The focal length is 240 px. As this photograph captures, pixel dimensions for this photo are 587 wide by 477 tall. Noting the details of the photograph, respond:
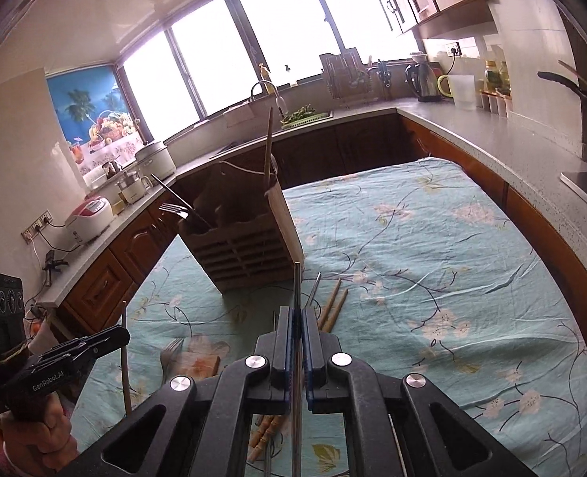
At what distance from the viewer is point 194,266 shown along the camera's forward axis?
0.487m

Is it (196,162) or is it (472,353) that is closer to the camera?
(472,353)

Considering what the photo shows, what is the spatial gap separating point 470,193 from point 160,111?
2.514m

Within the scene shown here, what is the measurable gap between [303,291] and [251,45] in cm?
204.2

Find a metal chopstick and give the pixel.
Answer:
(297, 287)

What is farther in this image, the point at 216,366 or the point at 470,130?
the point at 470,130

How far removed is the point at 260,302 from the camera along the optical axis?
0.341 m

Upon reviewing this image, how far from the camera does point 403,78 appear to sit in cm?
128.8

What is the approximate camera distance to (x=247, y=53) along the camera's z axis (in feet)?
5.100

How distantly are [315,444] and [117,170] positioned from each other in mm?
2093

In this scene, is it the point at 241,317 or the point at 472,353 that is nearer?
the point at 472,353

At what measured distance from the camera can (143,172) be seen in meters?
1.484

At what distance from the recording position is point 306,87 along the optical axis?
59.37 inches

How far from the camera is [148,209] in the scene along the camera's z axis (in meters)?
1.223

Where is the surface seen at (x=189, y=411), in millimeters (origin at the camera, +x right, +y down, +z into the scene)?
(-30, 48, 51)

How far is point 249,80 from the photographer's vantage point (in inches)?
66.85

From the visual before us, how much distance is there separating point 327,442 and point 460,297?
0.211 metres

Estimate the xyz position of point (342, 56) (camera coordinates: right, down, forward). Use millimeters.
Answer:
(309, -1160, 1206)
